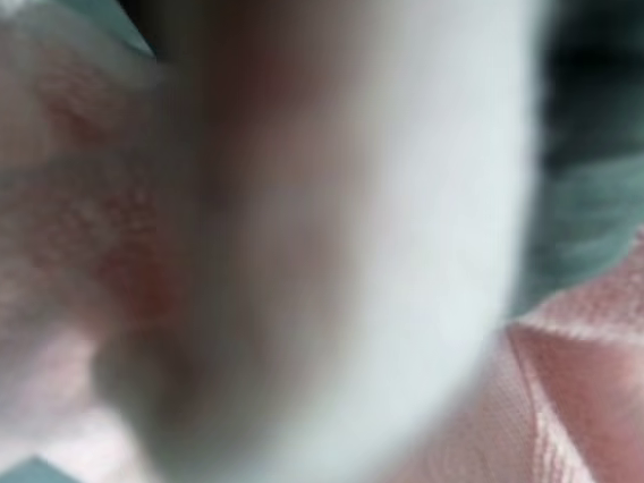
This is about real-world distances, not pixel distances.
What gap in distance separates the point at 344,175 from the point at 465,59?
21 millimetres

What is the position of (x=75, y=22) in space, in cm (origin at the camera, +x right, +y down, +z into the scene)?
(-4.3, -3.8, 6.7)

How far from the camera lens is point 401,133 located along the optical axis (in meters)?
0.052

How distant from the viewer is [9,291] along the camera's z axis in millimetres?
53

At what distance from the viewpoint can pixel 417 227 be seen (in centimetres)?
5.4

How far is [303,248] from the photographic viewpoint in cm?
5.3

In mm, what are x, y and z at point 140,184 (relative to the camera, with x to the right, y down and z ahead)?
(-29, -9, 60)

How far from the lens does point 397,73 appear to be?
4.8 centimetres

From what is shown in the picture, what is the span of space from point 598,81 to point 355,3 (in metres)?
0.041

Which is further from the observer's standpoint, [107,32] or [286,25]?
[107,32]

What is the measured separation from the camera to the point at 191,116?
2.17 inches

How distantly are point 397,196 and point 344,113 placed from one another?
0.046 feet

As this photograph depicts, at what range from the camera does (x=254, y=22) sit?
1.85 inches

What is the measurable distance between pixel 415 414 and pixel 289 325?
33mm

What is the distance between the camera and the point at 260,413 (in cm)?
5.6

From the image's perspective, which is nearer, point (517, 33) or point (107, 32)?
point (517, 33)

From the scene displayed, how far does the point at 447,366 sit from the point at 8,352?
0.070 m

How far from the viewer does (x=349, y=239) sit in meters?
0.053

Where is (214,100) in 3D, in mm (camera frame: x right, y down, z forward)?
(-14, -19, 51)

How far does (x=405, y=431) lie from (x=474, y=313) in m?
0.027

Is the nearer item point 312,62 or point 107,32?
point 312,62
